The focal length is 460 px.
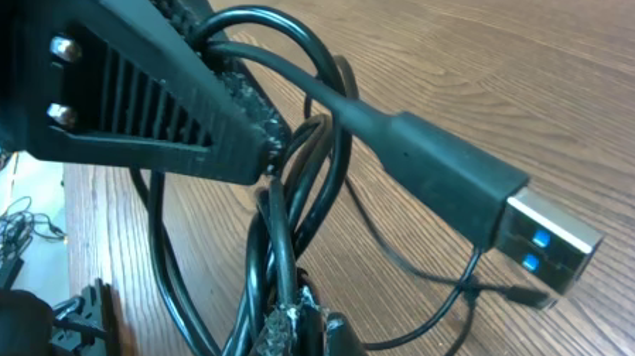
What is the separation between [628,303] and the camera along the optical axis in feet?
1.042

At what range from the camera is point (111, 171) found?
0.758 meters

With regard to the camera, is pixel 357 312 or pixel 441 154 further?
pixel 357 312

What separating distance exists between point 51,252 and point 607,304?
2.473 meters

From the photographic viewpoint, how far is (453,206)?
7.9 centimetres

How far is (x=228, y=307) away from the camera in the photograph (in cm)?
47.0

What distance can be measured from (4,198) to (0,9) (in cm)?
332.0

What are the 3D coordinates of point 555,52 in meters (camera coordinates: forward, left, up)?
(0.495, -0.261, 0.138)

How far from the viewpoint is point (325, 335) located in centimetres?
8.0

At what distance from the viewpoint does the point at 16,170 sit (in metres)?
3.085

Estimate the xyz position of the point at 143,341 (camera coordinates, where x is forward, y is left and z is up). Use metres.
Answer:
(0.492, 0.185, -0.174)

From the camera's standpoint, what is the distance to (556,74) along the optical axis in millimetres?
476

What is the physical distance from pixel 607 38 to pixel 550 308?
0.312 m

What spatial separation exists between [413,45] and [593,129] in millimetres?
271

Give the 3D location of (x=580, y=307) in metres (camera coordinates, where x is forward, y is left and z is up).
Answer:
(0.329, -0.189, -0.093)

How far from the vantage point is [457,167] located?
0.247 ft

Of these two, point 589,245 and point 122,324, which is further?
point 122,324

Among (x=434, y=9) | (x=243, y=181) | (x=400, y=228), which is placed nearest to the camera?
(x=243, y=181)

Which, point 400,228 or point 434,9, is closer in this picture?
point 400,228

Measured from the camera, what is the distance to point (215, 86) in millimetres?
122

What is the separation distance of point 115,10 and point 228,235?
440 millimetres

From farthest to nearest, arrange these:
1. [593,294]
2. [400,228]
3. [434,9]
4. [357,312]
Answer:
[434,9] → [400,228] → [357,312] → [593,294]

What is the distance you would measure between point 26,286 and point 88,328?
2040 mm
